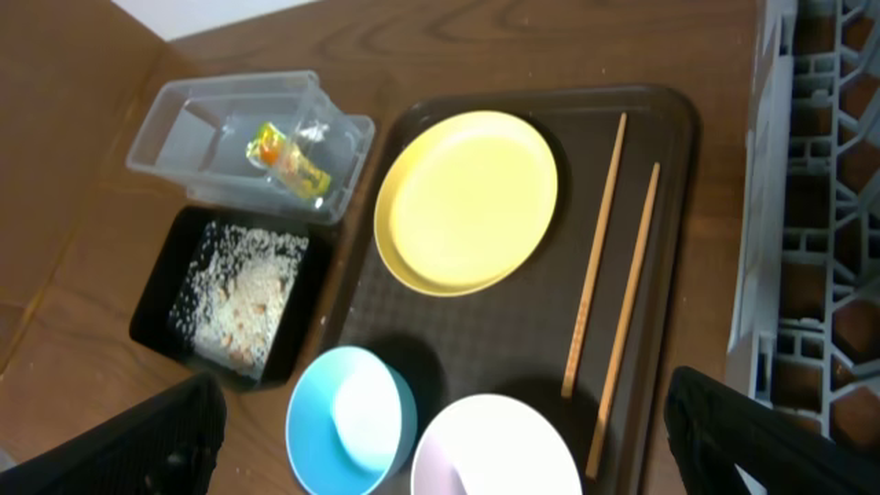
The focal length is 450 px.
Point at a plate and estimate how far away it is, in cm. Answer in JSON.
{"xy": [465, 204], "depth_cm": 42.6}
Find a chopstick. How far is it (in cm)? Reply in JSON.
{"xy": [600, 431], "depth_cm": 30.8}
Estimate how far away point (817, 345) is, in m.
0.260
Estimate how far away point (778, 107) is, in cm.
23.5
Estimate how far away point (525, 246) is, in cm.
37.8
